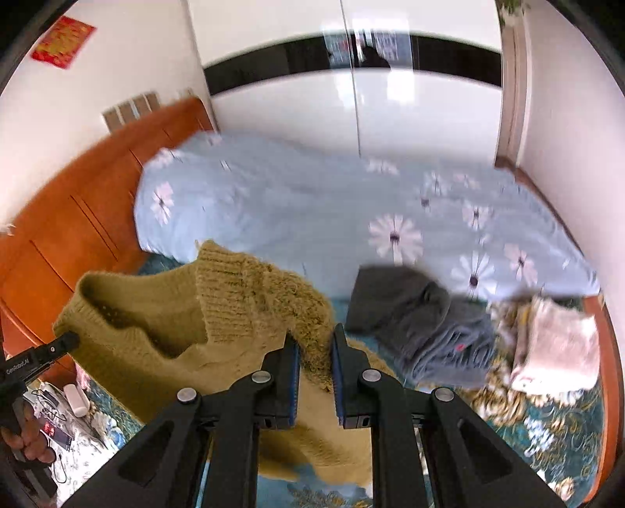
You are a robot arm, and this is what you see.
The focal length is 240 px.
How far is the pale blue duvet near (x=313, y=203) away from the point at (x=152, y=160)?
~89.3cm.

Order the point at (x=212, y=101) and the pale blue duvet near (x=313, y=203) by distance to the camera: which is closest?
The pale blue duvet near (x=313, y=203).

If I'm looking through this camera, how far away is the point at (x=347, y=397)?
~7.1cm.

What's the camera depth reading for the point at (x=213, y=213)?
~84.6cm.

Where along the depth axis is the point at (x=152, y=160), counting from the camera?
~94.4cm.

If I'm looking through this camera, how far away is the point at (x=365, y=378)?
~7.5cm.

